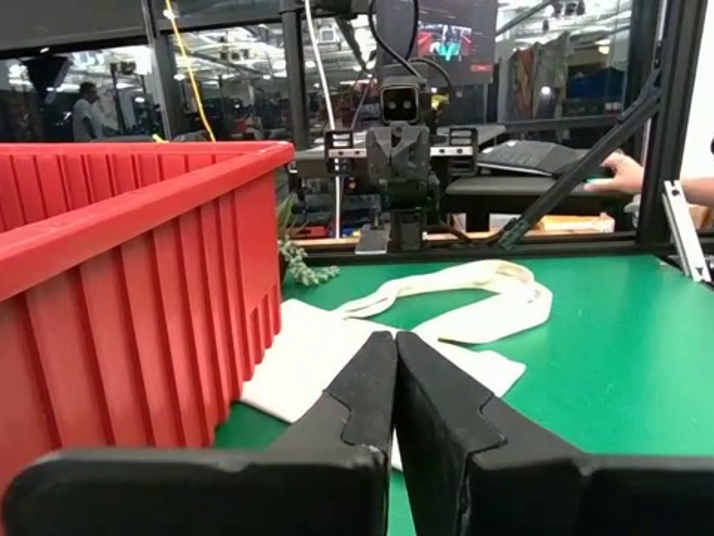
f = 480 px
Comparing how far the spot at column 42, row 423 and the spot at column 427, row 496 are from the camera, the farther is the spot at column 42, row 423.
The estimated distance from the spot at column 682, row 91 to the spot at column 253, row 326 is 63.4 centimeters.
Depth-wise, the spot at column 441, row 224 exceeds the spot at column 24, row 374 by 60.8 centimeters.
For the spot at column 253, row 326 versus the spot at column 682, row 91, closer to the camera is the spot at column 253, row 326.
In camera coordinates, the spot at column 394, row 93 has a depth of 58.0 centimeters.
